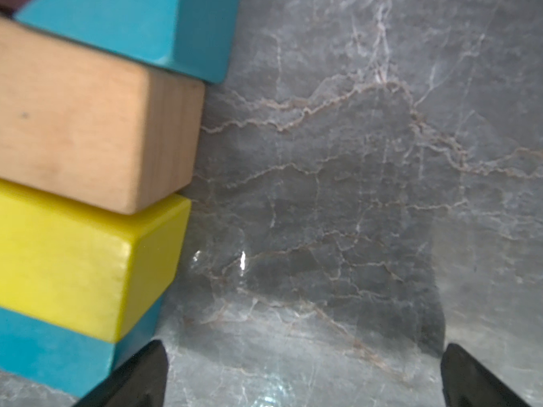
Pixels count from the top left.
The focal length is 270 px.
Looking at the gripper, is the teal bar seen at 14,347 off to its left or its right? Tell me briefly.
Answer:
Easy: left.
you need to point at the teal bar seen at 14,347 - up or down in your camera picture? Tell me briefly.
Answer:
Up, in the camera frame.
